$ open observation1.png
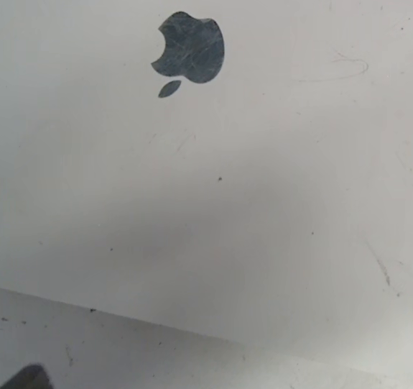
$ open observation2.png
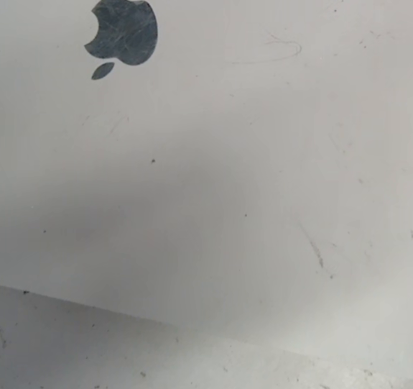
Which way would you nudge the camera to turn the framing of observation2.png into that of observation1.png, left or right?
Left
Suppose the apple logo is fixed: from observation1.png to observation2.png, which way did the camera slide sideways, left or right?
Right
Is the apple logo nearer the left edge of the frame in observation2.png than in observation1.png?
Yes
